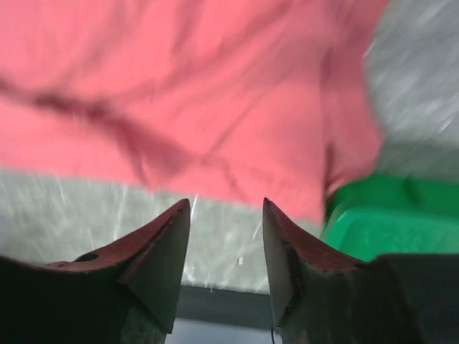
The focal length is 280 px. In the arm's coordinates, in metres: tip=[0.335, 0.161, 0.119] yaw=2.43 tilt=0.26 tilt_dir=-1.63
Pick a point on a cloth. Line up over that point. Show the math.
Cloth: at (228, 100)
Spot straight below the gripper: (250, 114)
Error right in the picture ≈ -0.018 m
Error up in the picture ≈ 0.011 m
Picture right, in the arm's axes = (cos(yaw), sin(yaw)) = (cos(2.43), sin(2.43)) = (-0.757, 0.653)
Picture up, in the arm's axes = (-sin(yaw), cos(yaw)) = (-0.653, -0.757)
Move = error right × picture right + error up × picture up = -0.018 × (-0.757, 0.653) + 0.011 × (-0.653, -0.757) = (0.006, -0.020) m
Goal = tip + move = (0.335, 0.161) + (0.006, -0.020) = (0.341, 0.141) m
Length of the move = √(0.006² + (-0.020)²) = 0.021 m
Lined up before the move (within 0.02 m)? 0.021 ≥ 0.02, so no
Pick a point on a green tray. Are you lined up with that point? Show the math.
Green tray: at (380, 214)
Spot straight below the gripper: (250, 114)
Error right in the picture ≈ 0.100 m
Error up in the picture ≈ -0.038 m
Picture right, in the arm's axes = (cos(yaw), sin(yaw)) = (cos(2.43), sin(2.43)) = (-0.757, 0.653)
Picture up, in the arm's axes = (-sin(yaw), cos(yaw)) = (-0.653, -0.757)
Move = error right × picture right + error up × picture up = 0.100 × (-0.757, 0.653) + (-0.038) × (-0.653, -0.757) = (-0.051, 0.094) m
Goal = tip + move = (0.335, 0.161) + (-0.051, 0.094) = (0.284, 0.255) m
Length of the move = √((-0.051)² + 0.094²) = 0.107 m
Lined up (within 0.02 m)? 0.107 ≥ 0.02, so no
